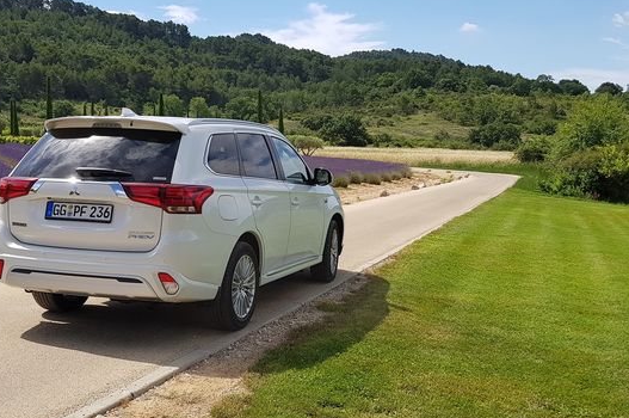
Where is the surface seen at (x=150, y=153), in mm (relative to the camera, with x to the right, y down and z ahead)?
(-1396, -474, 5863)

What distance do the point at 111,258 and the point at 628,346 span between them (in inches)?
187

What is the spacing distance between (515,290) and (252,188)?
4.29 m

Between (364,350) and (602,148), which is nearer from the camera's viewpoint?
(364,350)

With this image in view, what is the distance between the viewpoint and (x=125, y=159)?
5842mm

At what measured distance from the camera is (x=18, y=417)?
13.9 ft

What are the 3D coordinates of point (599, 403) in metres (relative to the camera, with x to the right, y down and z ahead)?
(1.97, 1.34, 4.88)

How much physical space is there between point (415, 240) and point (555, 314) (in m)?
6.06

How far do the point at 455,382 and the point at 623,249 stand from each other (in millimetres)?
12204

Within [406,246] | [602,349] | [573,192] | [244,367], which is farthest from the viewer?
[573,192]

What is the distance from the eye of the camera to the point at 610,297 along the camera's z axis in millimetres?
9222

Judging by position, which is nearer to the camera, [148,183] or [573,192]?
[148,183]

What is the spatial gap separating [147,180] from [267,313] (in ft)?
7.72

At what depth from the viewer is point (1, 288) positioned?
8002mm

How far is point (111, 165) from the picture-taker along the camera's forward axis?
19.1 ft

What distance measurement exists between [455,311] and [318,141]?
61.9 metres

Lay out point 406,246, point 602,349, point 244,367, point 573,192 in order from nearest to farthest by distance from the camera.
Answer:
point 244,367
point 602,349
point 406,246
point 573,192

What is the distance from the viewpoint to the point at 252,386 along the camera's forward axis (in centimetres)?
490

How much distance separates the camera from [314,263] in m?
8.70

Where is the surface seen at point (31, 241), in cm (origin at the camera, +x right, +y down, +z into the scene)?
(-246, 29, 593)

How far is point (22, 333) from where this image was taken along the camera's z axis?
6151 millimetres

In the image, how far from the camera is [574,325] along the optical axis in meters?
7.37

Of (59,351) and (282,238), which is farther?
(282,238)
